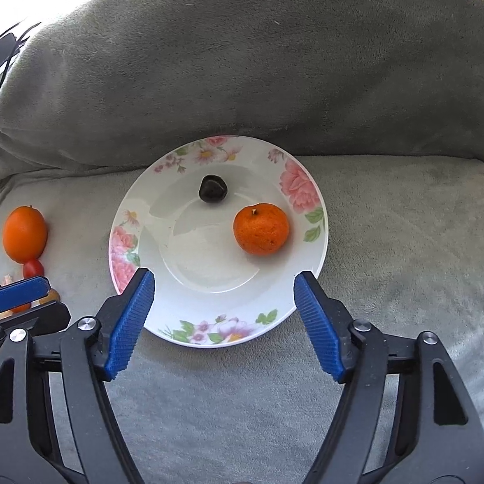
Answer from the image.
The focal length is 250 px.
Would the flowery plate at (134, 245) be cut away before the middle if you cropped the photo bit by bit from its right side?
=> no
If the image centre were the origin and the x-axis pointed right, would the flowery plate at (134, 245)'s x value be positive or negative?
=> negative
